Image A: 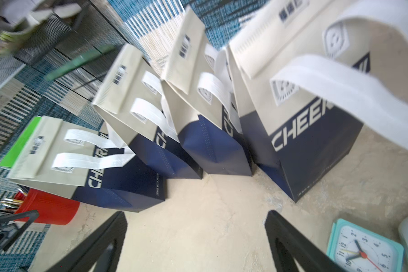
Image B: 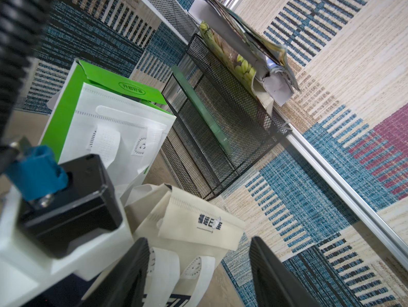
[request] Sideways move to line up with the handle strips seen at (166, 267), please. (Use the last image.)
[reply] 2.4 centimetres to the left
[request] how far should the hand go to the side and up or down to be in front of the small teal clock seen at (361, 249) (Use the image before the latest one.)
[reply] 21.2 centimetres to the right / 12.3 centimetres down
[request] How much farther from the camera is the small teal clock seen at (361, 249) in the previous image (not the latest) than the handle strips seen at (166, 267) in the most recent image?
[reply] 7.1 centimetres
